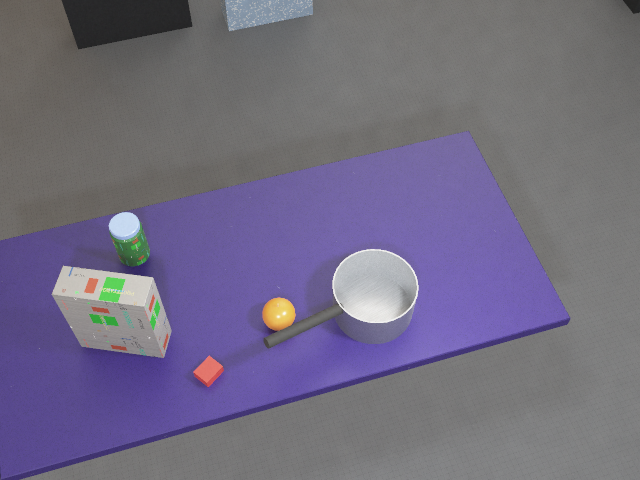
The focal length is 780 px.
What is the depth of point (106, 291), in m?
1.397
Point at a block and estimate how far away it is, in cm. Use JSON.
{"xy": [208, 371], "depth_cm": 151.6}
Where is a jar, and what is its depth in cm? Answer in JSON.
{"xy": [129, 239], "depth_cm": 159.4}
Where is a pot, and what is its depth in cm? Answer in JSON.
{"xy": [366, 297], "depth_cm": 162.8}
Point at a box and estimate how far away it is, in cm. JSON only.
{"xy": [113, 311], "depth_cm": 141.4}
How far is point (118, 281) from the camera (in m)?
1.409
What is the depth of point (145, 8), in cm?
326.5
